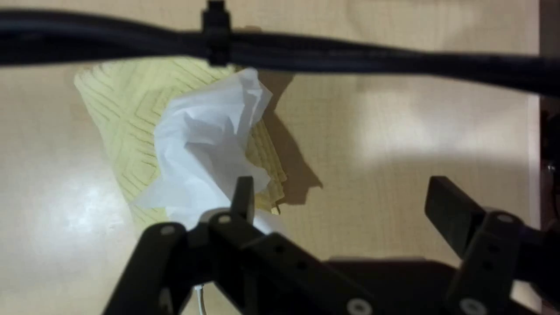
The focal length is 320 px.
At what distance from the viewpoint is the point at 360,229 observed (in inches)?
16.28

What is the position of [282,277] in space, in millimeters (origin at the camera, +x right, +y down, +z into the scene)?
(0, 30, 81)

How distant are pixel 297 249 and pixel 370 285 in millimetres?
22

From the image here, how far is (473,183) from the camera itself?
0.421 m

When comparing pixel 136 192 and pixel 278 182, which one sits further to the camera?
pixel 278 182

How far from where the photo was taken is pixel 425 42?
0.389 m

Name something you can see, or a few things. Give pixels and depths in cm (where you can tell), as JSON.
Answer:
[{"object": "white towel", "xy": [199, 136]}, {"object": "pale cable", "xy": [201, 301]}, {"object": "yellow towel", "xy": [127, 109], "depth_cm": 31.1}, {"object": "table", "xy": [376, 205], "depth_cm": 41.1}]

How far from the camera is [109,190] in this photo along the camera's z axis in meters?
0.374

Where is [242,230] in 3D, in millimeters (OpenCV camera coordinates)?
(-13, 25, 109)

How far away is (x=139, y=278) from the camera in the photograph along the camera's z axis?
86 millimetres

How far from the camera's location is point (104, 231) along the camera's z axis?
380 millimetres

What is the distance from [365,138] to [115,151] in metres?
0.285

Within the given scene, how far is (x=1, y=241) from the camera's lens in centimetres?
36.9

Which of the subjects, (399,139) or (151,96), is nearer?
(151,96)

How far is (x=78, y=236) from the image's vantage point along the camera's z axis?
37.8 centimetres

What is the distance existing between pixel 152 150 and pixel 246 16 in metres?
0.181

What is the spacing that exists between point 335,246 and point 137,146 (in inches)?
10.42

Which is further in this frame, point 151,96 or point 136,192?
point 136,192
